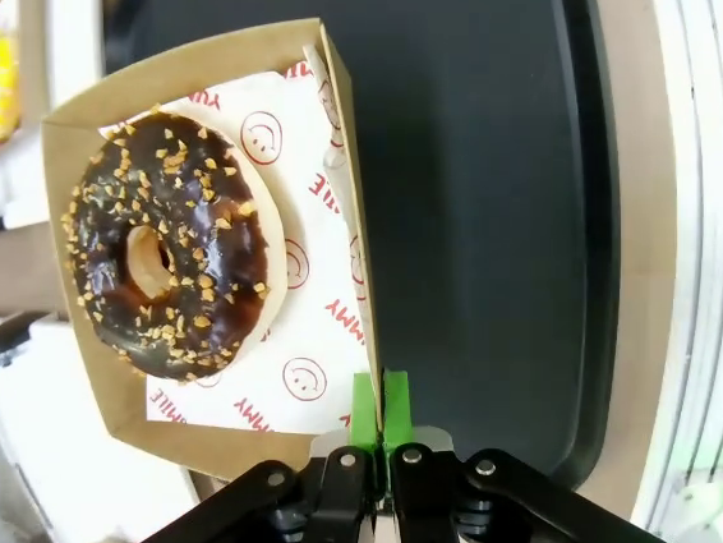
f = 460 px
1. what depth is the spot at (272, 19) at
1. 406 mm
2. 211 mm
2
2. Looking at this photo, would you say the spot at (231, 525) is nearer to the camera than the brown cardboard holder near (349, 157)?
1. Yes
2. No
1
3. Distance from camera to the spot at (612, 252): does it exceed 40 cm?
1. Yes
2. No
2
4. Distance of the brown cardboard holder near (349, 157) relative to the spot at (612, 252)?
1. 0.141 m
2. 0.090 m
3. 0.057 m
1
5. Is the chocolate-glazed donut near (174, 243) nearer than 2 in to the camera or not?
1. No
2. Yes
1
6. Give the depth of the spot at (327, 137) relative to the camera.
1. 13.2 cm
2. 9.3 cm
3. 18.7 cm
1
